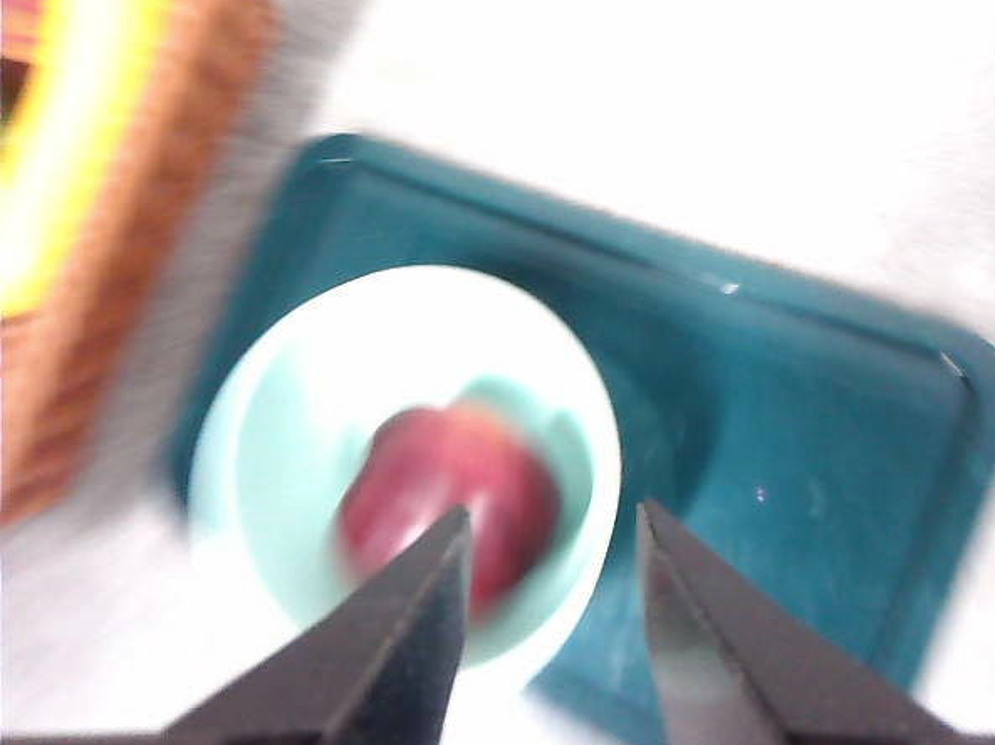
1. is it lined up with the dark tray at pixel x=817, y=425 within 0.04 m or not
No.
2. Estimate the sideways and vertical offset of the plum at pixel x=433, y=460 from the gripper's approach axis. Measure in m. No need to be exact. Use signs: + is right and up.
-0.03, -0.04
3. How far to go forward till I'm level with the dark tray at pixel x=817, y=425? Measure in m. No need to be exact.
0.11
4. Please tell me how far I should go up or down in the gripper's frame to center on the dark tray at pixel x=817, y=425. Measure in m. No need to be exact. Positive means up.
-0.04
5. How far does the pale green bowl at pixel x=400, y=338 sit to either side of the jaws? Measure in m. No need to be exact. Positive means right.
-0.05
